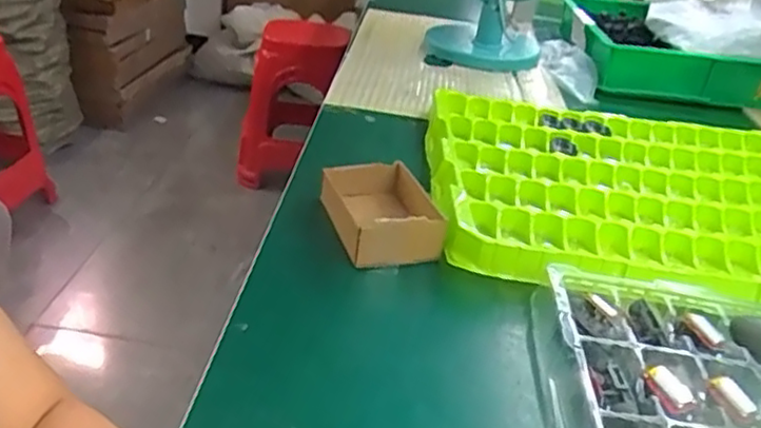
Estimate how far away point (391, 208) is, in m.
0.605
